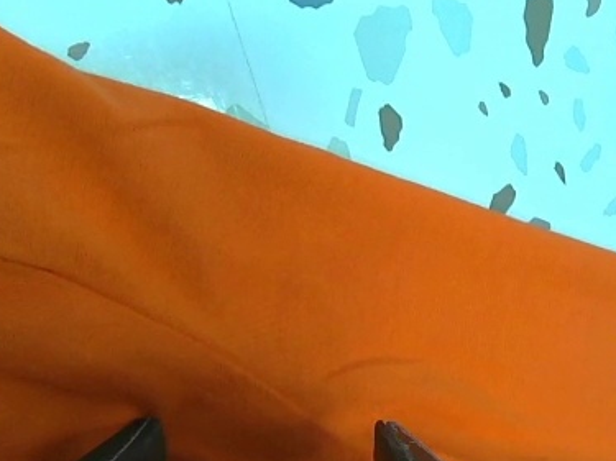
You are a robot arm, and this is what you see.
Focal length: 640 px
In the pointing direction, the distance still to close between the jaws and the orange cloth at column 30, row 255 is 1.4 cm.
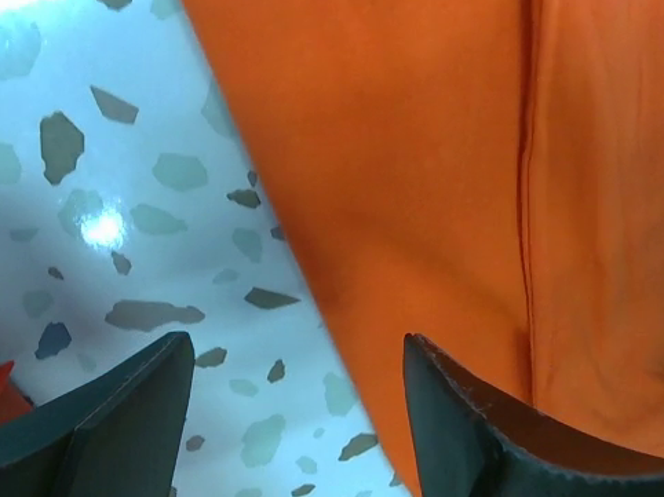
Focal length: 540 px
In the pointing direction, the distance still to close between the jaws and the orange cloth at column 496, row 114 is 6.6 cm.
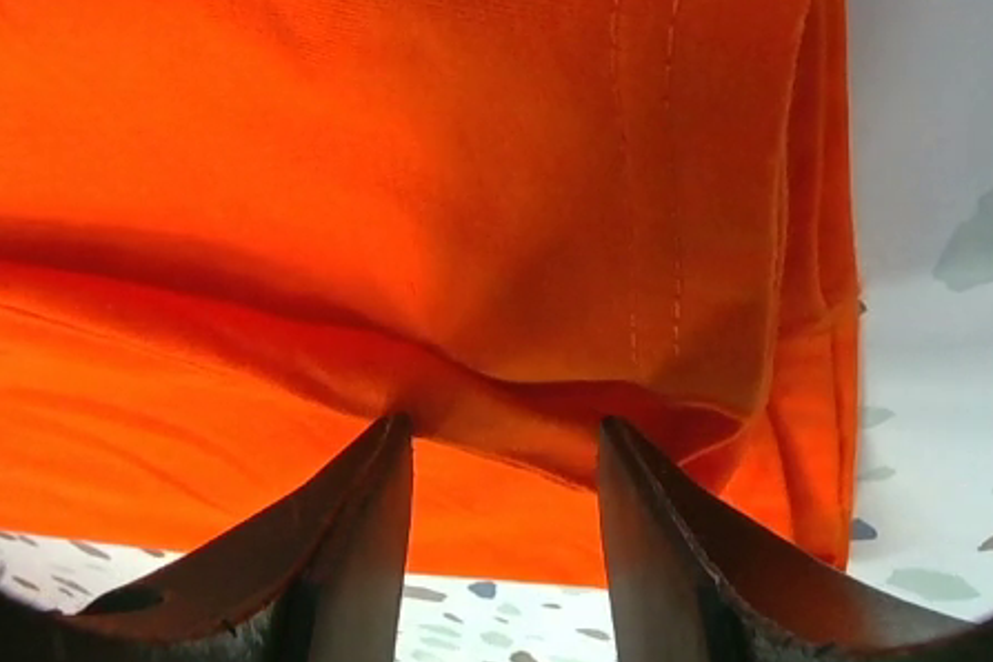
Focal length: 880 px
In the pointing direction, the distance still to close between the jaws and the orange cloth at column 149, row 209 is 2.7 cm.
